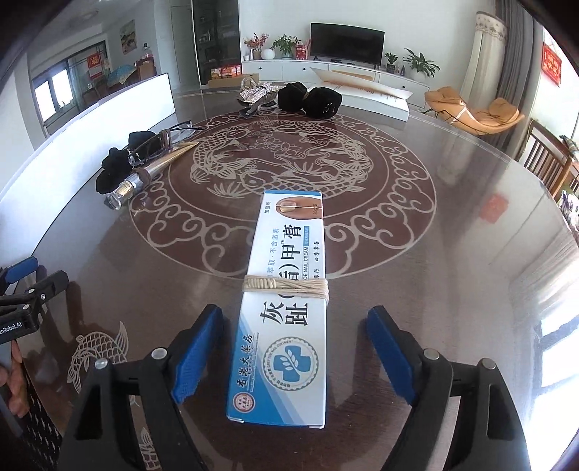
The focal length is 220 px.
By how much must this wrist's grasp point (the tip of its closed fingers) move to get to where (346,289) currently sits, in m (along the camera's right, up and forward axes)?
(0.033, 0.012, 0.006)

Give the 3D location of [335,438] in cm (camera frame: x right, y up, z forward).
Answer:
(2.2, -9.7, 8.2)

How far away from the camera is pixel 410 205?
185 millimetres

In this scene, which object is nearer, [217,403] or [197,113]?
[217,403]

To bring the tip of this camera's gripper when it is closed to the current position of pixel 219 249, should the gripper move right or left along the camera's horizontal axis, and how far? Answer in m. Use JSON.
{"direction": "left", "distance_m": 0.054}

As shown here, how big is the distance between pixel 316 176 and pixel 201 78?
12.117 ft

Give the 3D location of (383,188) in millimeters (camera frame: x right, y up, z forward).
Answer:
(89, 60, 199)

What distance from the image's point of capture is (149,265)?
14.5 centimetres

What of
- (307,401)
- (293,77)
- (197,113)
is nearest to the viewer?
(307,401)

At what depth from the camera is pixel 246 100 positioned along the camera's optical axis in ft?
0.917

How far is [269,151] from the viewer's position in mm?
237

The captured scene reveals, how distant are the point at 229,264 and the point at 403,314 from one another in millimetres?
119

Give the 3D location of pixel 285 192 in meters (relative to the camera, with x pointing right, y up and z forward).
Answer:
(-0.005, 0.040, 0.155)

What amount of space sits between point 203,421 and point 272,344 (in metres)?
0.064

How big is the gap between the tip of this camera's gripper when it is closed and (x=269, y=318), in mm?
32

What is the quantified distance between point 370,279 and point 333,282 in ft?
0.082

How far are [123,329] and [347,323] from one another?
14.9cm

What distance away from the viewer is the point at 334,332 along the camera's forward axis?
119 mm

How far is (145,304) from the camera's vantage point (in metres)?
0.126

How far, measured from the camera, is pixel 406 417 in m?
0.085

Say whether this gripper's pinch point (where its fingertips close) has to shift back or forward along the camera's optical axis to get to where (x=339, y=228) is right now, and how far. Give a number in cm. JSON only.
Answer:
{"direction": "forward", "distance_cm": 3.7}

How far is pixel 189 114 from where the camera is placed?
35.5 cm

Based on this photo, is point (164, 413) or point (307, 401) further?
point (307, 401)

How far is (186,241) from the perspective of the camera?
15.9cm

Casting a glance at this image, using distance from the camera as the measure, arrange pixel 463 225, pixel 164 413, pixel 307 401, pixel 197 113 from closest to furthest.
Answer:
pixel 164 413
pixel 307 401
pixel 463 225
pixel 197 113

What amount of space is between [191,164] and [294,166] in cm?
12.0

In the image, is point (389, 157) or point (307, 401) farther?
point (389, 157)
